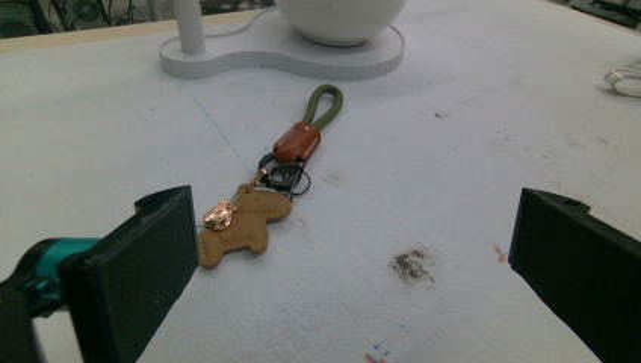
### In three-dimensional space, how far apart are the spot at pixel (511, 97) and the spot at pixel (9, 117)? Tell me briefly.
approx 42.1 centimeters

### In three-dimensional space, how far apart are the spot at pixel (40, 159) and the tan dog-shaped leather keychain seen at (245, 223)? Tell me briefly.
approx 14.2 centimeters

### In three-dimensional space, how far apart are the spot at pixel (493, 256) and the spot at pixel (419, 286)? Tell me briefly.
approx 5.3 centimeters

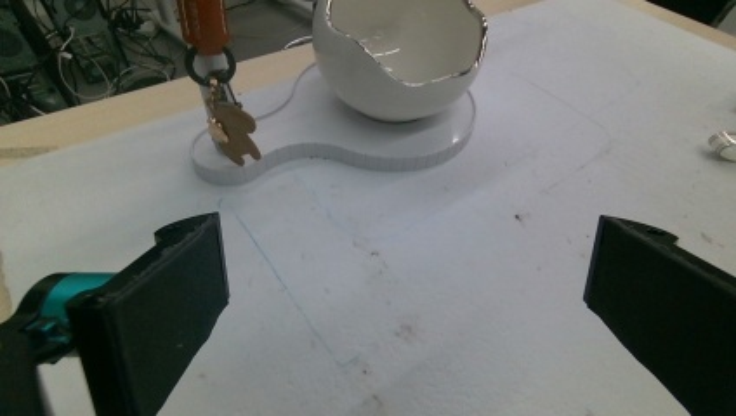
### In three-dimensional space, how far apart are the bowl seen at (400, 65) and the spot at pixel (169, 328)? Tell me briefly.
approx 32.0 centimeters

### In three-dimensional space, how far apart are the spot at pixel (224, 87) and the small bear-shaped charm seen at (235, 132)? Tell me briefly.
approx 3.1 centimeters

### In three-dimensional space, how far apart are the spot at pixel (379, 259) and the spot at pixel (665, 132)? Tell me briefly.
approx 33.1 centimeters

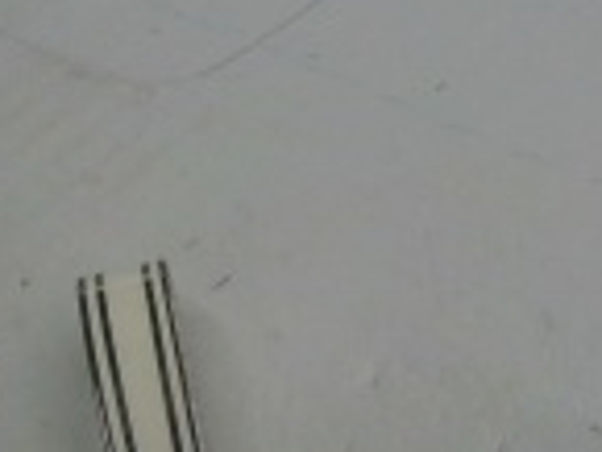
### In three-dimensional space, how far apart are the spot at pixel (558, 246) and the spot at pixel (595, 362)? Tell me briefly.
approx 3.3 centimeters

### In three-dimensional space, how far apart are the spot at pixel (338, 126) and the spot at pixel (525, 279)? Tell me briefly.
approx 6.8 centimeters

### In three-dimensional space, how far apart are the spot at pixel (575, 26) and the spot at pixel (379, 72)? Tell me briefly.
approx 6.0 centimeters

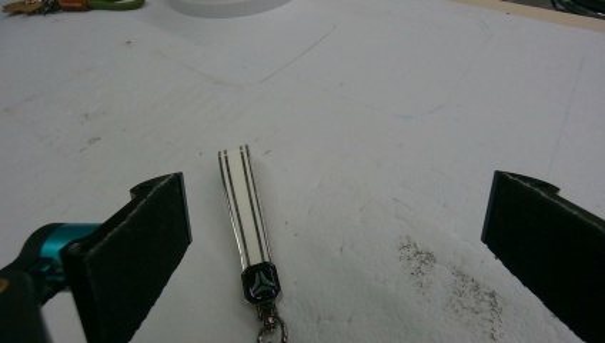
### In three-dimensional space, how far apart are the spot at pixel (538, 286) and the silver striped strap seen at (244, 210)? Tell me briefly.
approx 12.4 centimeters

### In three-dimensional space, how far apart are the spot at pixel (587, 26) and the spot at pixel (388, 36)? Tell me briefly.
approx 18.5 centimeters

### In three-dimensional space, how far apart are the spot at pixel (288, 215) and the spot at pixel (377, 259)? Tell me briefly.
approx 5.1 centimeters

